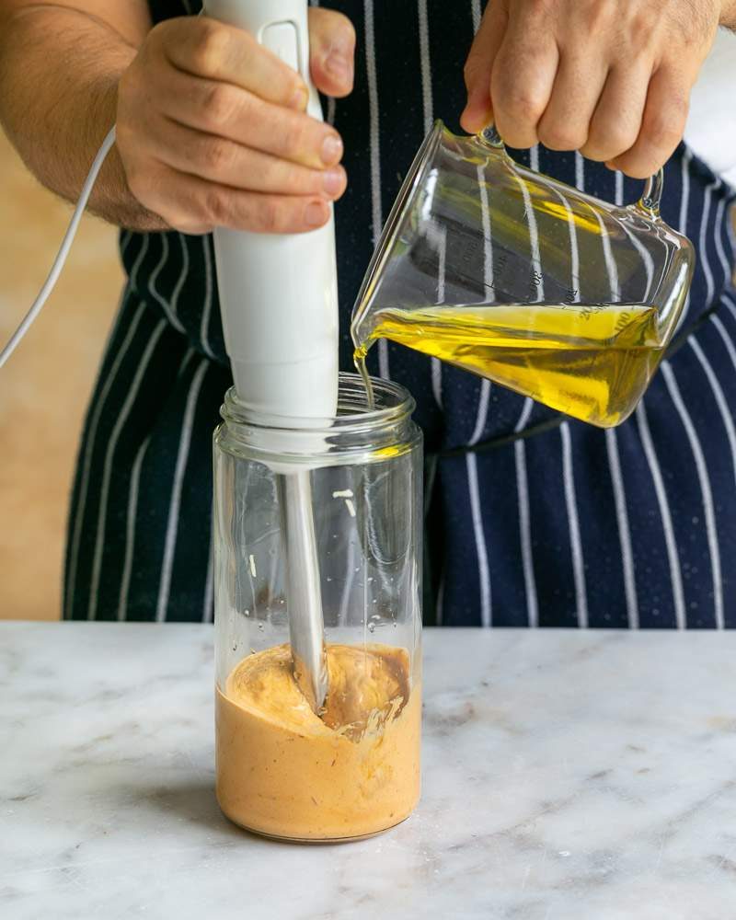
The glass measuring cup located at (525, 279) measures 0.090 m across.
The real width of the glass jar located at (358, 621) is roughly 0.090 m.
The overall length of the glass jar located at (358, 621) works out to 0.206 m.
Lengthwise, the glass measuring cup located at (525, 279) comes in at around 0.133 m.
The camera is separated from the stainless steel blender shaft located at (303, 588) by 0.879 m.
